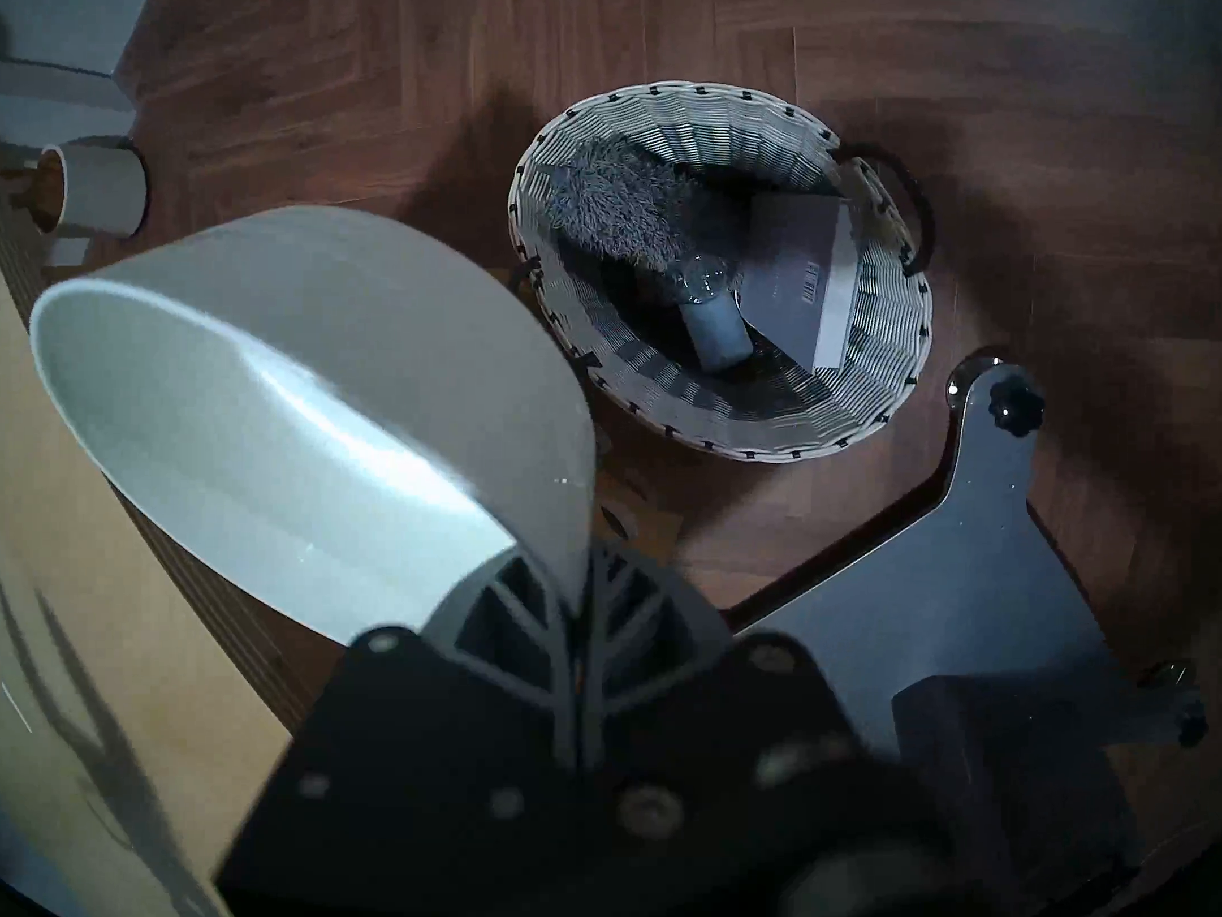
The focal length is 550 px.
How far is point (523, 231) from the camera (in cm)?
54.4
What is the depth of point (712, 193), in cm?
65.7
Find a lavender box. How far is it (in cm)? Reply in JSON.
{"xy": [794, 272], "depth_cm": 55.3}
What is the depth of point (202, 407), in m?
0.142
